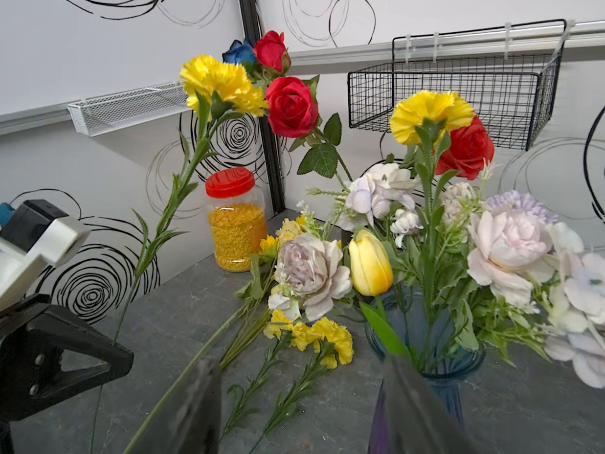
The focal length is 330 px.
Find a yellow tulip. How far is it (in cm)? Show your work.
Position in the image: (372, 274)
Edge pixels: (351, 268), (387, 257)
Span in the image = √((387 − 351)² + (268 − 257)²) = 38 px
True span ≈ 2.8 cm
Depth = focal length × true span ÷ span in the image = 330 × 2.8 ÷ 38 = 24.3 cm
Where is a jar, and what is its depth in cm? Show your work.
Position in the image: (235, 207)
Edge pixels: (210, 226), (264, 214)
Span in the image = √((264 − 210)² + (226 − 214)²) = 55 px
True span ≈ 12.2 cm
Depth = focal length × true span ÷ span in the image = 330 × 12.2 ÷ 55 = 73.2 cm
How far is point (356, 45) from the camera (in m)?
0.69
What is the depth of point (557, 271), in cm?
21.6
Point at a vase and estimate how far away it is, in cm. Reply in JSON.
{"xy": [447, 372], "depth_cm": 26.0}
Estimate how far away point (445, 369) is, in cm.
26.5
